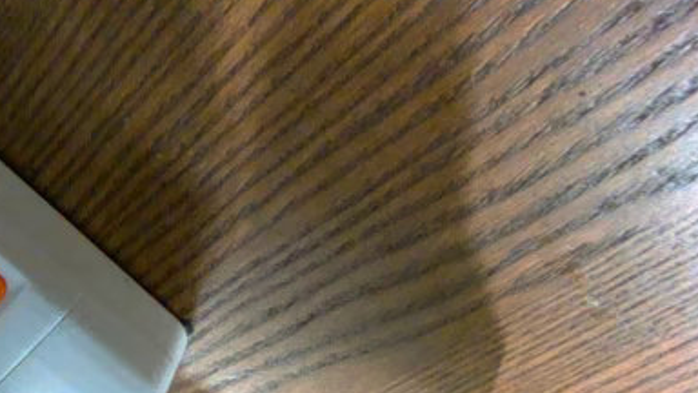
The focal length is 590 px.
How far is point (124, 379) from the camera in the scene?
88 millimetres

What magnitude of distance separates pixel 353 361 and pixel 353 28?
0.059 meters

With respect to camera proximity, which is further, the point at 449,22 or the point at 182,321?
the point at 182,321

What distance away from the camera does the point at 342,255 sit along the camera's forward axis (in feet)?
0.323

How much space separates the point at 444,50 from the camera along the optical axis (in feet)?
0.274

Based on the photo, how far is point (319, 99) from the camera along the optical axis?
3.43 inches

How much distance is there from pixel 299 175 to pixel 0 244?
0.046 metres

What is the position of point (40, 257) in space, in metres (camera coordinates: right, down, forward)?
(-0.047, 0.009, 0.085)

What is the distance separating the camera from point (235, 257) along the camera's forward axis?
0.100 metres

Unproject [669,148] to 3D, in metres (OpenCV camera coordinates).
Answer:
(0.043, -0.006, 0.088)

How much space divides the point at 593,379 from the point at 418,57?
64 mm

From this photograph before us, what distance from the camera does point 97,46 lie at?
0.085 metres

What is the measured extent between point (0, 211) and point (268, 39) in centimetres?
4.8

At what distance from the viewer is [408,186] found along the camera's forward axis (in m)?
0.092

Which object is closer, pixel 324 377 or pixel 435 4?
pixel 435 4

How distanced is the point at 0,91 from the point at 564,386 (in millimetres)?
107

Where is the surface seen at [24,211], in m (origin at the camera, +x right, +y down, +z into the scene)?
(-0.052, 0.002, 0.088)

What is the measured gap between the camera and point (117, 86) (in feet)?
0.288

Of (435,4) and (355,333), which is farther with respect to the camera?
(355,333)

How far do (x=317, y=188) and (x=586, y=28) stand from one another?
4.2cm

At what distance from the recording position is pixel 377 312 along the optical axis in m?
0.103
